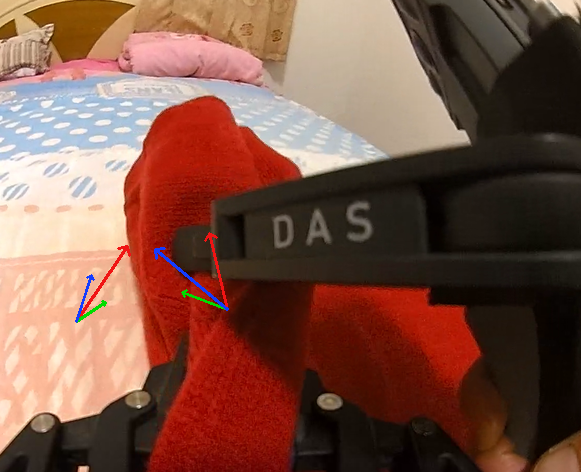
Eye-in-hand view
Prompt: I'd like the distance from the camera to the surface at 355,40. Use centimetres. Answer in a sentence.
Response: Its depth is about 160.3 centimeters.

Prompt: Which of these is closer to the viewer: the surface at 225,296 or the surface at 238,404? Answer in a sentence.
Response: The surface at 238,404 is nearer the lens.

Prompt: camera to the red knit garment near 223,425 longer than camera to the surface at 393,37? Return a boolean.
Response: false

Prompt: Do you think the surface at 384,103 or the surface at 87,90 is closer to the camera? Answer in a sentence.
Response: Pretty sure it's the surface at 87,90.

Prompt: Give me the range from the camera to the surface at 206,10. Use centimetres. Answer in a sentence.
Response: The camera is 115.6 centimeters from the surface at 206,10.

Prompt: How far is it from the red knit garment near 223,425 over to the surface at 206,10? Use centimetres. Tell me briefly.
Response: Around 157.9 centimeters, point to point.

